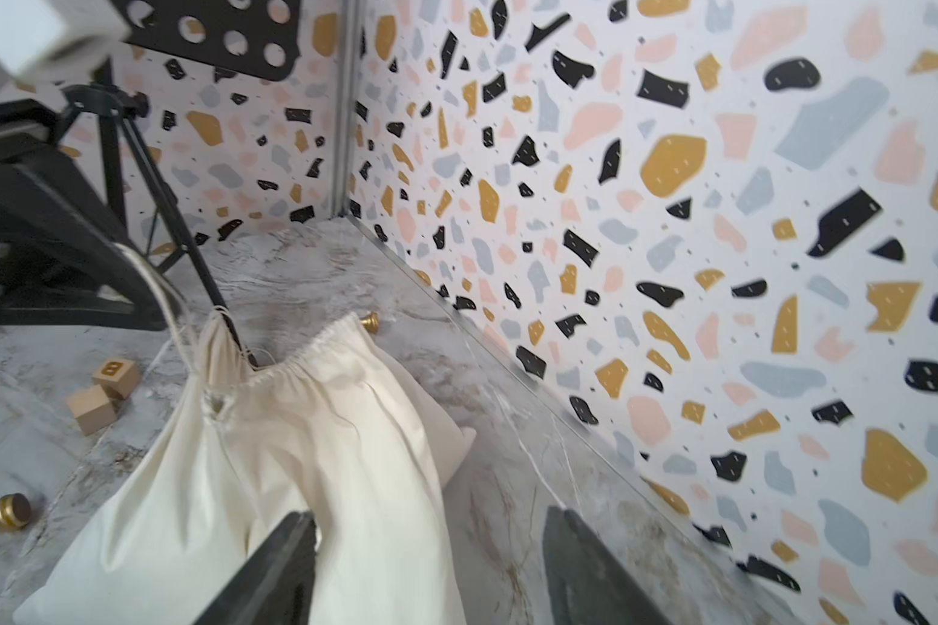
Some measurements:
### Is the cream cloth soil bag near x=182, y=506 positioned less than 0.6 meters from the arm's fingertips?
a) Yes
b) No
a

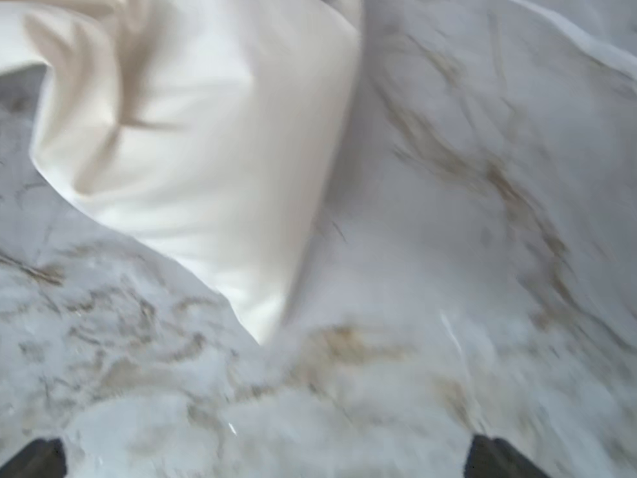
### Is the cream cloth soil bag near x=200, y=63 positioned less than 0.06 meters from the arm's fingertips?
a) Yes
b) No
b

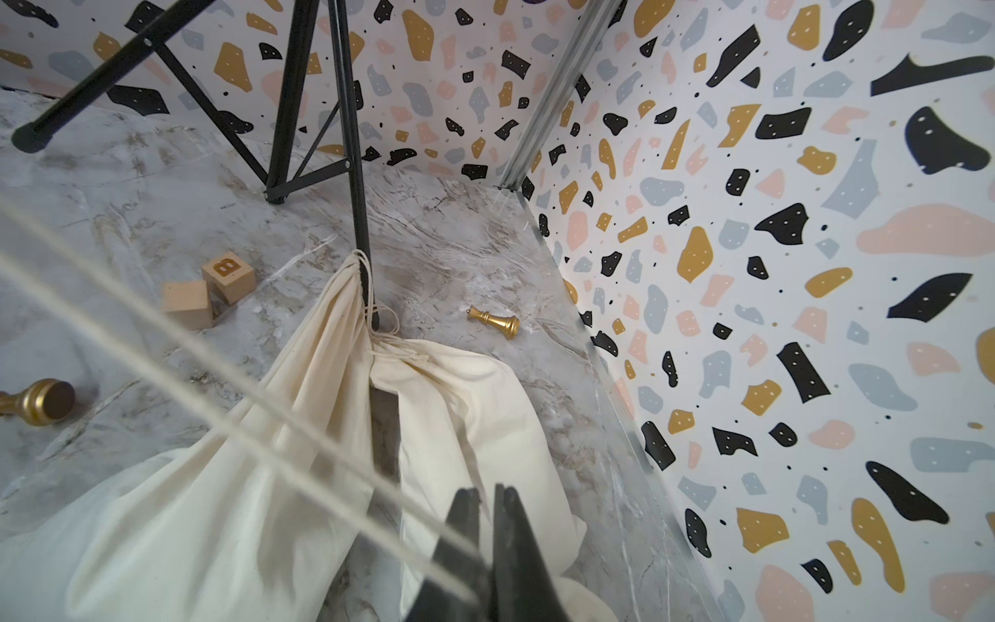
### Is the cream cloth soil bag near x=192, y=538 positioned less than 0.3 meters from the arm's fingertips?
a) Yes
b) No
a

